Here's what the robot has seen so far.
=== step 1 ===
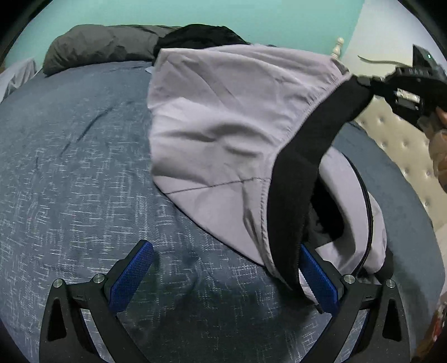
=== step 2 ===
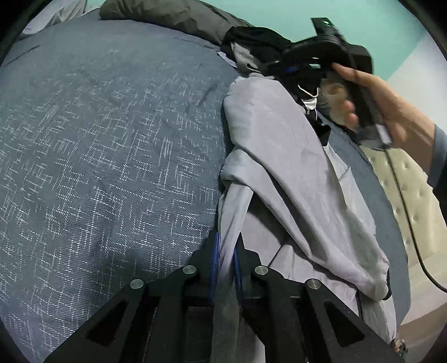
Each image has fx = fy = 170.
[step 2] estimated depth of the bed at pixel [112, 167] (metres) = 0.111
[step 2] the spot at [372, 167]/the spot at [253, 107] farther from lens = spot at [372, 167]
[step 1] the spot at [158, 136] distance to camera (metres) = 0.158
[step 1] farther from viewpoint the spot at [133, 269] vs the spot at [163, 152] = spot at [163, 152]
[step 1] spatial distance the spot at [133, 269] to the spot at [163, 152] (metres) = 0.109
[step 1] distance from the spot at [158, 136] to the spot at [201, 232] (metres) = 0.102
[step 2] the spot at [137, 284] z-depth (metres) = 0.061
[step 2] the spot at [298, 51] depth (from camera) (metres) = 0.160
